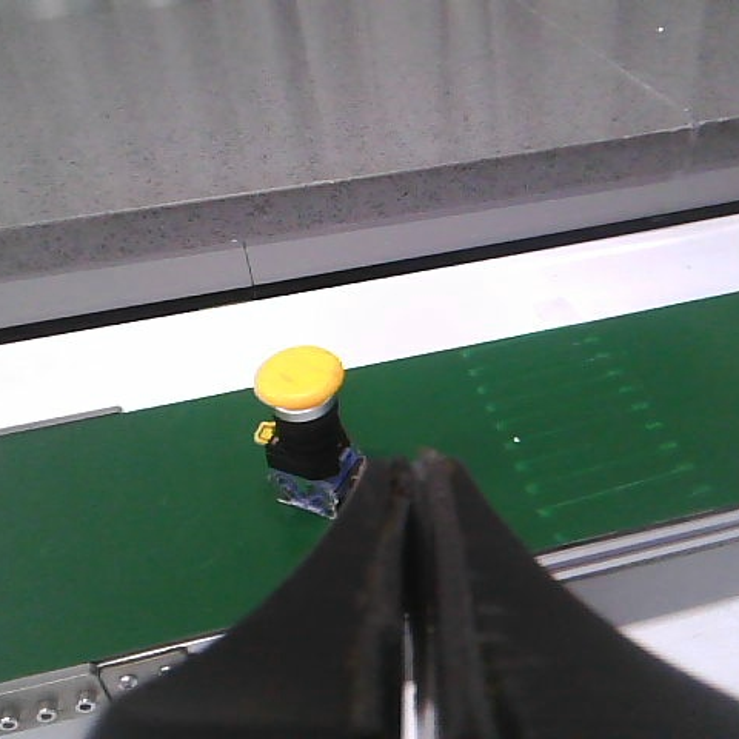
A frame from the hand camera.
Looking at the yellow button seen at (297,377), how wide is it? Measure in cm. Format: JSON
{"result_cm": 3.6}
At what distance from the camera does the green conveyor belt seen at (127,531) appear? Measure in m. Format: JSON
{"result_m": 0.349}
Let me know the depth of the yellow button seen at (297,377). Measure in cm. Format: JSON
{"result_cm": 31.0}
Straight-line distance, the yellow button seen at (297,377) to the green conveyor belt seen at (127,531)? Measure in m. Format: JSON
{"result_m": 0.118}
